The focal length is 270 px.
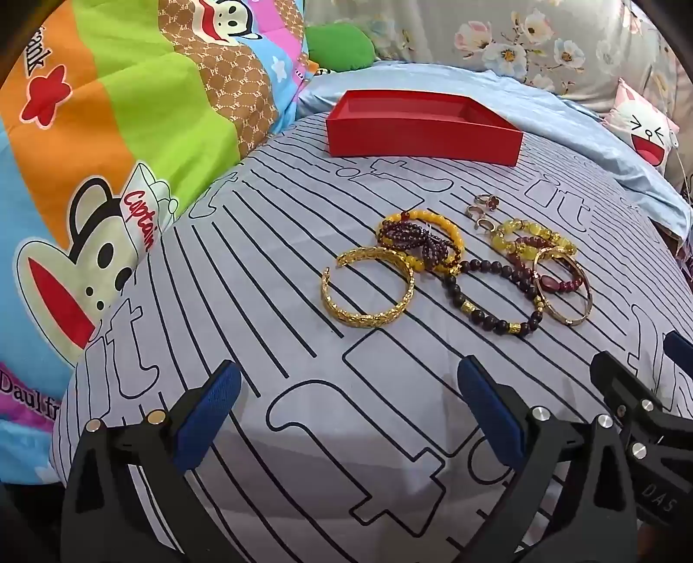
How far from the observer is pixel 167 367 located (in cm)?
13.3

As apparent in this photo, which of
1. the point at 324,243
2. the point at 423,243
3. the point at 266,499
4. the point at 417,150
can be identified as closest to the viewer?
the point at 266,499

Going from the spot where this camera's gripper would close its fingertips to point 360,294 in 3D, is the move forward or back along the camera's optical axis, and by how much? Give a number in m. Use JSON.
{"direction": "forward", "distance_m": 0.032}

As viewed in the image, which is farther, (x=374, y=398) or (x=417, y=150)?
(x=417, y=150)

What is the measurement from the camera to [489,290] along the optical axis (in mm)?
156

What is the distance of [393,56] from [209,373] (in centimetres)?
135.9

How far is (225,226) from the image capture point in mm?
221

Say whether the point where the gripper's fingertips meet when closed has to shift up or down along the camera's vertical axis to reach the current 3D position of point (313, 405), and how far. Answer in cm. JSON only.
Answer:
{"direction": "down", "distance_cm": 2.5}

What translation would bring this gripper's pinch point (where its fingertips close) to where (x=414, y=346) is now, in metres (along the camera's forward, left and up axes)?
(0.005, -0.036, 0.000)

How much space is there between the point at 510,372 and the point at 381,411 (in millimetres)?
73

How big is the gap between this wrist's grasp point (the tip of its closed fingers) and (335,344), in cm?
1.2

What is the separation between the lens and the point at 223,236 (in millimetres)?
212

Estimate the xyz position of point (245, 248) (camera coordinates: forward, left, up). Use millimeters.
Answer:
(199, 79, 26)

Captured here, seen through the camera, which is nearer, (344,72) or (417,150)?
(417,150)

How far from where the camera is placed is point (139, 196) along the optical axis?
0.223m

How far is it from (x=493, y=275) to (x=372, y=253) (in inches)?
3.43

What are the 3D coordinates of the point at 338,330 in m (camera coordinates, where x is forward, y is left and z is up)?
(0.147, 0.004, -0.027)

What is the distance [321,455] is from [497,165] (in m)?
0.344

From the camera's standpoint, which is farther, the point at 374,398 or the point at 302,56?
the point at 302,56

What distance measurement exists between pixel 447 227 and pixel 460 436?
14.8cm

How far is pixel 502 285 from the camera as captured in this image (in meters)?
0.158

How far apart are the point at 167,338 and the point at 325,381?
0.367 feet

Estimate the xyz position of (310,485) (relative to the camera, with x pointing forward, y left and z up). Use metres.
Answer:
(0.091, 0.016, -0.090)

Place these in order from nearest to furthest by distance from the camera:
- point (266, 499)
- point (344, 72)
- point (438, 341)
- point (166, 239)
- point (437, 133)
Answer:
point (266, 499) → point (438, 341) → point (166, 239) → point (437, 133) → point (344, 72)

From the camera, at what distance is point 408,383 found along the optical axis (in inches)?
4.82

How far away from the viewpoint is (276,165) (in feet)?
0.972

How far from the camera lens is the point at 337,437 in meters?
0.107
